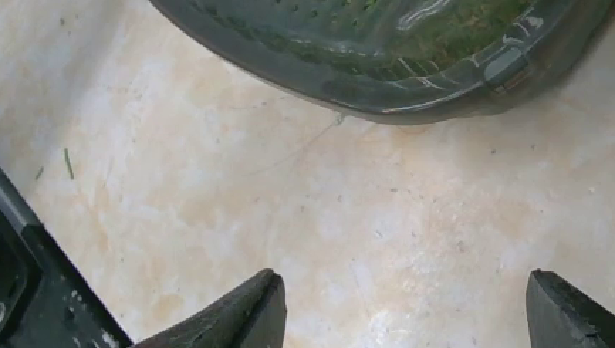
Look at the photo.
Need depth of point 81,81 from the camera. 0.453 m
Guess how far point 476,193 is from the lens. 0.238 m
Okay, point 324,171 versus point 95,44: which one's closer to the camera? point 324,171
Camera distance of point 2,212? 0.473 m
